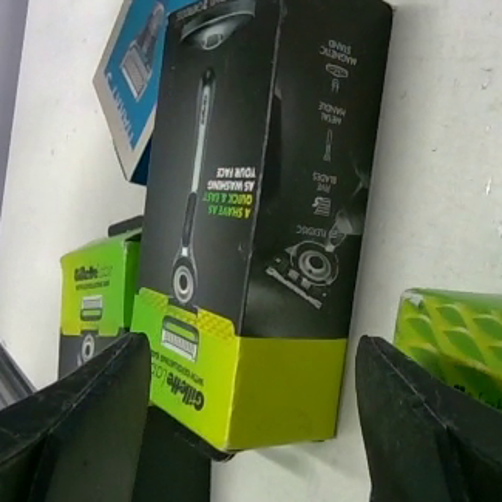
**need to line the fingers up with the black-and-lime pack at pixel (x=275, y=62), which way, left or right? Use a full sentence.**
With the gripper as reference, the black-and-lime pack at pixel (x=275, y=62) sits to the right.

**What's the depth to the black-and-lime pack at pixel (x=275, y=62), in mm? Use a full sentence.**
The camera sees the black-and-lime pack at pixel (x=275, y=62) at a depth of 215 mm.

